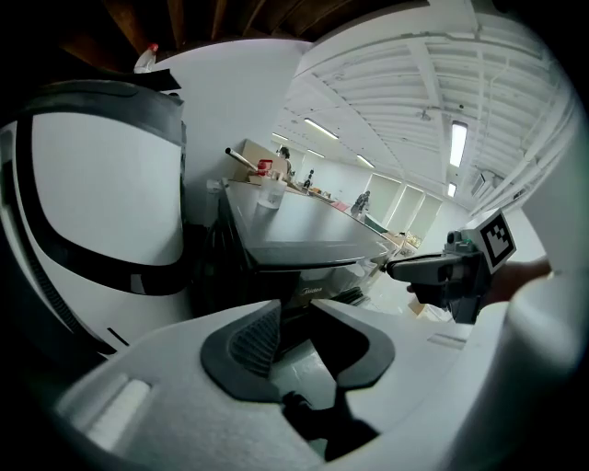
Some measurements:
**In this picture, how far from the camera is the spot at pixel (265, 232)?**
Approximately 24.1 cm.

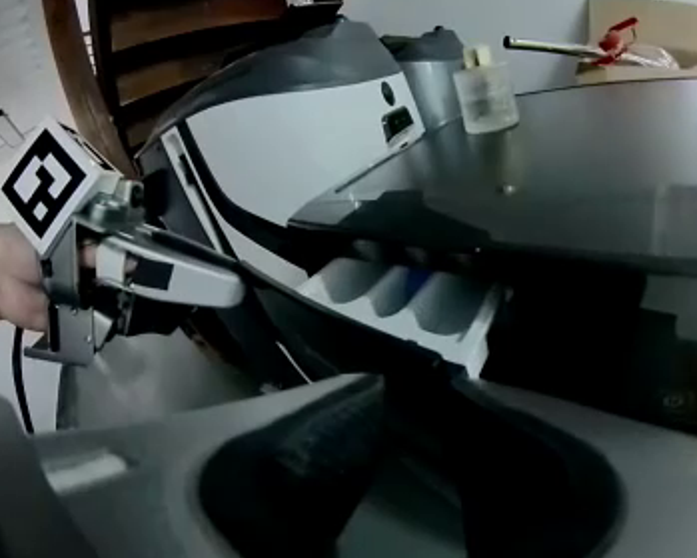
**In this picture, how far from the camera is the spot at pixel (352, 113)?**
Approximately 48.3 cm.

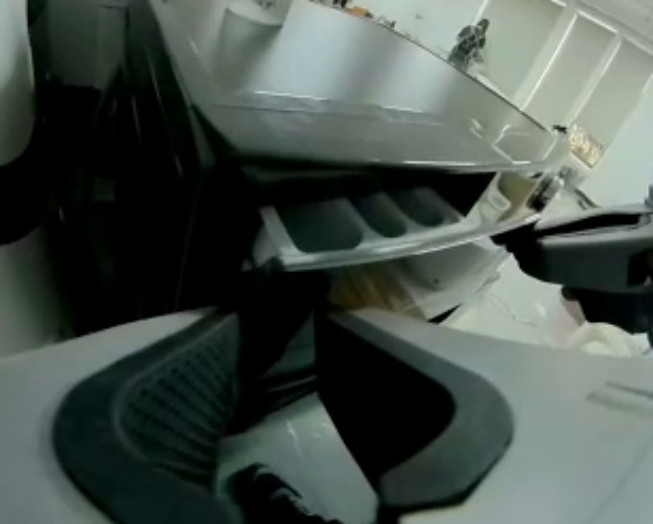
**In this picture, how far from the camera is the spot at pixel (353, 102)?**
Approximately 18.2 cm.

